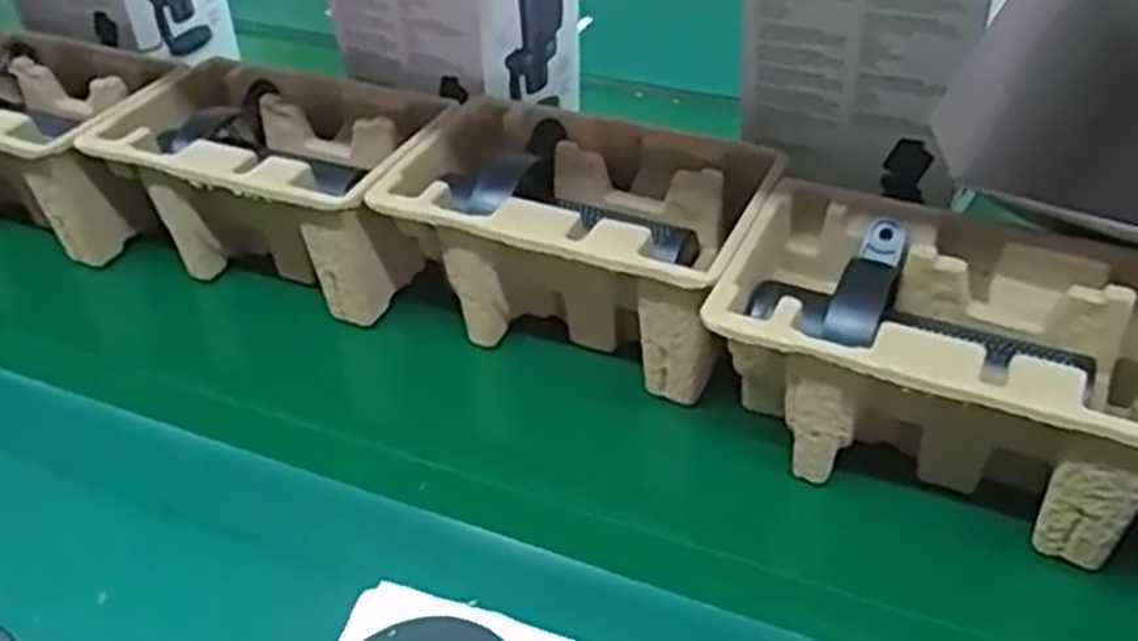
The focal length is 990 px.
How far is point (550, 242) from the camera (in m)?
0.58
